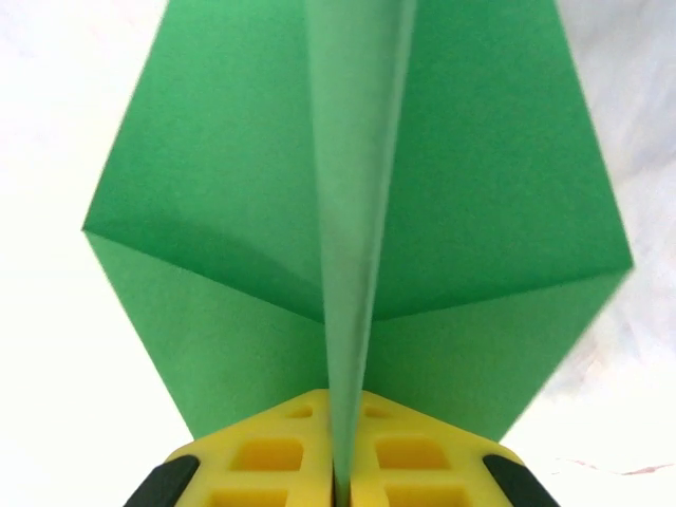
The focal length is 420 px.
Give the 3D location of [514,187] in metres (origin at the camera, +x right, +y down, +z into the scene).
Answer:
(0.035, -0.013, 0.079)

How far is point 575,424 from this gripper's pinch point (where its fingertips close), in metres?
0.067

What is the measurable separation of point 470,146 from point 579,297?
0.122 feet

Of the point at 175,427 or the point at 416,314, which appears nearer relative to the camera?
the point at 416,314

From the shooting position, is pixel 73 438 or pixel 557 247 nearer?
pixel 557 247

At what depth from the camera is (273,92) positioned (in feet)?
0.260

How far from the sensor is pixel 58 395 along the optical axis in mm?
126

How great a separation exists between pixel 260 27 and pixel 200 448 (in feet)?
0.247

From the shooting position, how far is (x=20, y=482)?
0.134 metres

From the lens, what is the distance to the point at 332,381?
8.3 centimetres

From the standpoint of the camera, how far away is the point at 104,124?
107mm

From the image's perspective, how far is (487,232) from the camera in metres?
0.081

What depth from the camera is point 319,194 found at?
8.2 cm

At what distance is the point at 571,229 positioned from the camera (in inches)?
3.15

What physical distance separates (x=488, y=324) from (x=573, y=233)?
0.079 feet

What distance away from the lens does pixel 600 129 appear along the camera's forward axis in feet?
0.314

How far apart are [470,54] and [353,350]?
60 mm

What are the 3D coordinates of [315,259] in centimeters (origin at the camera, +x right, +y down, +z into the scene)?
(-0.4, 0.1, 8.4)

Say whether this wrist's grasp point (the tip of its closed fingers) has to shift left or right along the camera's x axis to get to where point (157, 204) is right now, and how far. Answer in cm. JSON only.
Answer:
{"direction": "left", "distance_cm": 3.8}

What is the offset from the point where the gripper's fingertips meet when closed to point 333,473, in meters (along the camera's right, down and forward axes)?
(-0.001, -0.002, -0.030)

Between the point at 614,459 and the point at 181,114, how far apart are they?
13.9 centimetres

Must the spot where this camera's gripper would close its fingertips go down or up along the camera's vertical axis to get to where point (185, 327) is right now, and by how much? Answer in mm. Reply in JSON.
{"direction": "up", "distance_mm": 19}

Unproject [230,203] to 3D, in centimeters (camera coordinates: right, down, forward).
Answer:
(-2.1, -1.0, 8.4)

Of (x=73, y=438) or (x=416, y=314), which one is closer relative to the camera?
(x=416, y=314)

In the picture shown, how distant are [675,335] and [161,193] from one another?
12.7 cm
